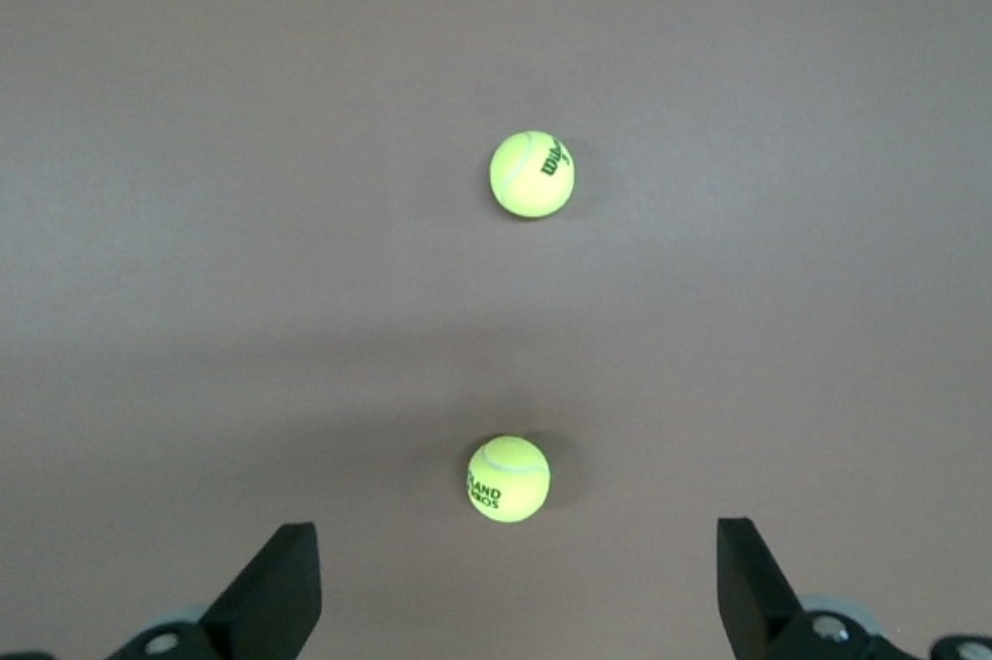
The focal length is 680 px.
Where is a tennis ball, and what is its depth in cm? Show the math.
Location: (510, 474)
Edge pixels: (509, 437), (509, 521)
Size in pixels = 521 - 437 = 84 px
Actual size ≈ 6.5 cm
Depth = focal length · actual size / size in pixels = 680 · 6.5 / 84 = 52.6 cm
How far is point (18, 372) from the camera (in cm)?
57.7
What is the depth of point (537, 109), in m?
0.569
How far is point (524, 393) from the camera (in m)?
0.584
